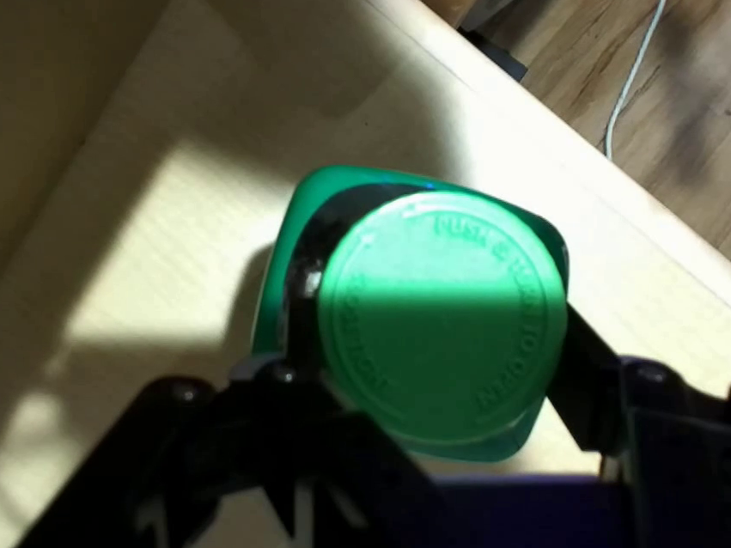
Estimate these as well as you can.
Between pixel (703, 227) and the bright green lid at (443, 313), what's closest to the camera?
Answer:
The bright green lid at (443, 313).
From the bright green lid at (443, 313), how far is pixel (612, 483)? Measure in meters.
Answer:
0.05 m.
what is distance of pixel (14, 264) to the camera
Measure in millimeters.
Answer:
320 mm.
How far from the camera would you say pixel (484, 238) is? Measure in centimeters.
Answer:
14 cm.
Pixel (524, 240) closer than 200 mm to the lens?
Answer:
Yep.
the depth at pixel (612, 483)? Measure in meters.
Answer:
0.10 m.
